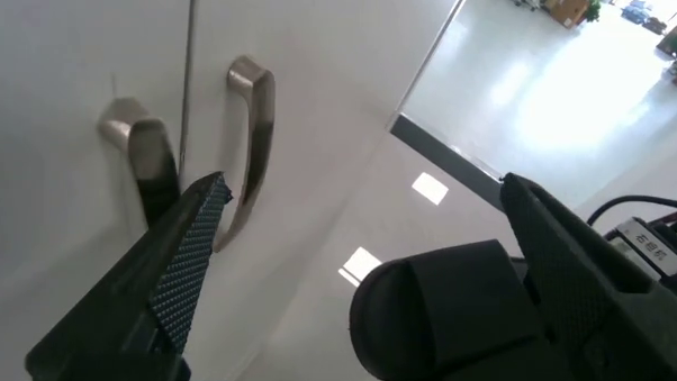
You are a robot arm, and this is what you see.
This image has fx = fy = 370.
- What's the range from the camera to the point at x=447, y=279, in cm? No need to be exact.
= 28
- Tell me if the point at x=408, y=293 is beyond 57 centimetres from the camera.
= No
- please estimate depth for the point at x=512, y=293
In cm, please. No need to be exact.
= 26
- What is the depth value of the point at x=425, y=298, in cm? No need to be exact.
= 27
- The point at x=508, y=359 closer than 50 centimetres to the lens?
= Yes
